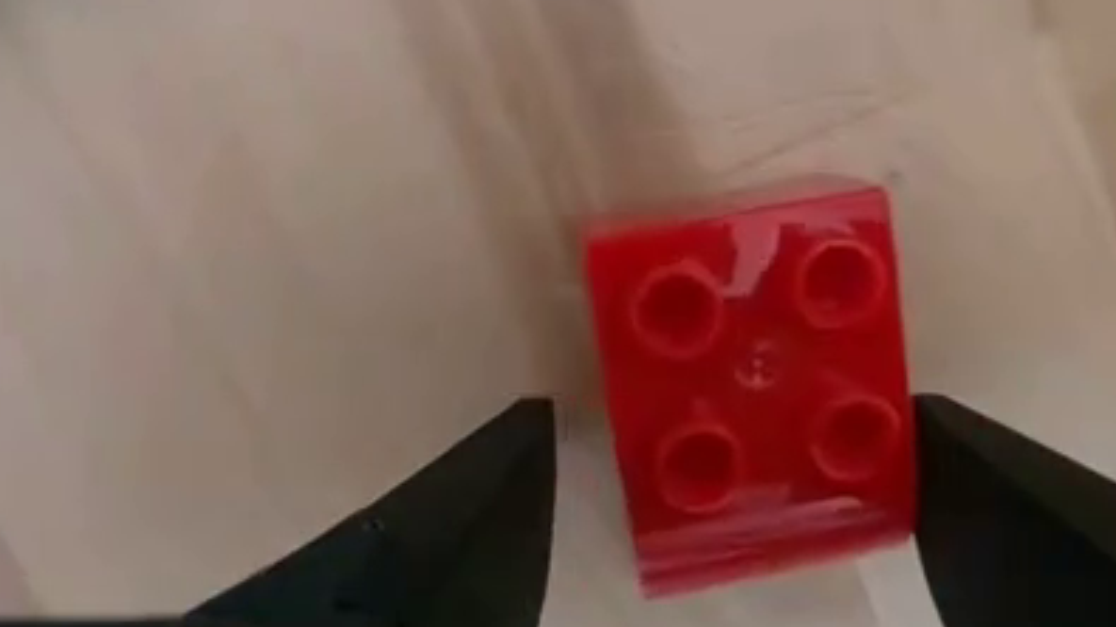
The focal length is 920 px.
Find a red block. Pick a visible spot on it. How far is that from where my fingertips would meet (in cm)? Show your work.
Where the fingertips would meet: at (725, 432), depth ≈ 10.9 cm
Red block: at (755, 385), depth ≈ 9.5 cm
Forward = object depth - fingertip depth = 9.5 - 10.9 = -1.4 cm
Right of the fingertips ≈ 0.2 cm
Down from the fingertips ≈ -0.7 cm
Distance = sqrt(forward^2 + right^2 + down^2) = sqrt((-1.4)^2 + 0.2^2 + (-0.7)^2) = 1.6 cm
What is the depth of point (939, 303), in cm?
11.8
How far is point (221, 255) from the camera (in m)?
0.105
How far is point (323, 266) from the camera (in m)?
0.107
